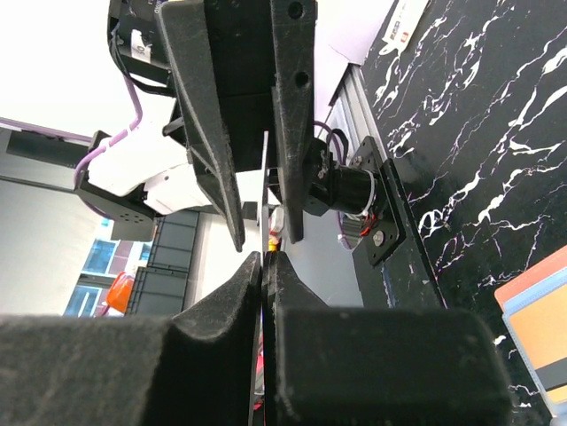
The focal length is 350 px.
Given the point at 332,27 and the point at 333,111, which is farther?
the point at 333,111

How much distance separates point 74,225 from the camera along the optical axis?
3.009 m

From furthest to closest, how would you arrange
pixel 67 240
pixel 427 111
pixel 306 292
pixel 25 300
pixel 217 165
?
1. pixel 67 240
2. pixel 25 300
3. pixel 427 111
4. pixel 217 165
5. pixel 306 292

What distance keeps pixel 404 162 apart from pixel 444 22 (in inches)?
6.54

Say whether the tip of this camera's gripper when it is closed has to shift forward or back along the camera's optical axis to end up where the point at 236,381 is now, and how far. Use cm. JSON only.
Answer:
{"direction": "back", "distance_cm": 7.7}

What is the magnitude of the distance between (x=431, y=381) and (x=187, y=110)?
183 millimetres

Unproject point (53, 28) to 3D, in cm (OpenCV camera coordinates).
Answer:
(-38.3, -31.1, 57.3)

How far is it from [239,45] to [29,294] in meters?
3.337

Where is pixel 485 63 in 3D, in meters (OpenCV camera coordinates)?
(0.189, -0.143, 0.324)

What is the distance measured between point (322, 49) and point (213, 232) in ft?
7.788

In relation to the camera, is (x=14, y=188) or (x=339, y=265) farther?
(x=14, y=188)

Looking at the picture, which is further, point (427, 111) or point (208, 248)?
point (208, 248)

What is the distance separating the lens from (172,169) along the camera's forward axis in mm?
460

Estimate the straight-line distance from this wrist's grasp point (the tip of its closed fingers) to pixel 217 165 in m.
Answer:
0.051

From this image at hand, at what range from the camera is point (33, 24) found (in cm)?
56.7

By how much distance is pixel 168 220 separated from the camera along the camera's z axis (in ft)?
9.144

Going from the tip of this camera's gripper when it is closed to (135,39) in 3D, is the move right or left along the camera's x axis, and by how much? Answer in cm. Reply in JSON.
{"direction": "left", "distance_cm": 9.4}

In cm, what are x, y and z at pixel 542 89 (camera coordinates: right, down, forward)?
(19.7, -9.7, 26.2)

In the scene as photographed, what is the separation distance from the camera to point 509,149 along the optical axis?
0.280 metres

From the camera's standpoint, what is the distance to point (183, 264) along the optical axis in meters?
2.706

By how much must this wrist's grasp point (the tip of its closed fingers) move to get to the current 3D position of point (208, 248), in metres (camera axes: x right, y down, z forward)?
(-0.602, 0.246, 2.670)

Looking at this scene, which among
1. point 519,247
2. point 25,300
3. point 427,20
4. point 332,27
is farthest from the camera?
point 25,300

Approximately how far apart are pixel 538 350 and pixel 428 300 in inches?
4.94

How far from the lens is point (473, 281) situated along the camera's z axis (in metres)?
0.289

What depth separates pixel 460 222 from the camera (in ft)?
1.043

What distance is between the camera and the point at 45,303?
2753mm

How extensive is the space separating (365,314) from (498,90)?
0.345m
